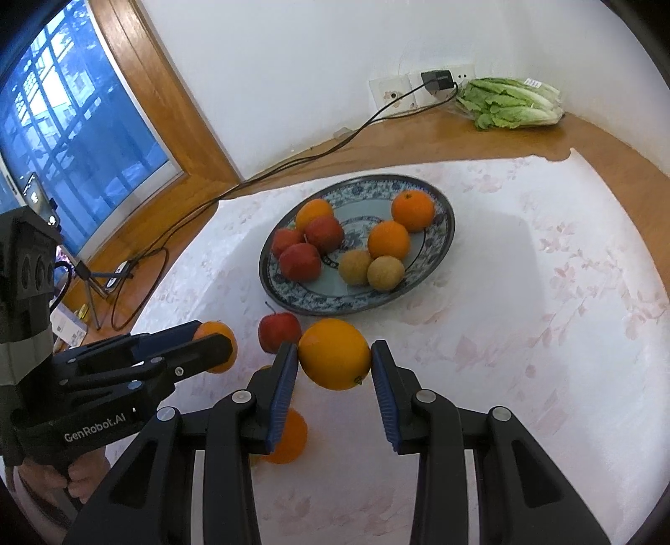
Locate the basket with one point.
Can't see any basket.
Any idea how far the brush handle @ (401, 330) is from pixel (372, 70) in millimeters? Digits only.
Not in the image.
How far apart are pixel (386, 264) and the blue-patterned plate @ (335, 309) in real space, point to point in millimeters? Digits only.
46
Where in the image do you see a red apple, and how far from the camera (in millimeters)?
(278, 331), 165 mm
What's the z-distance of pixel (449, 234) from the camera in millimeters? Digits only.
173
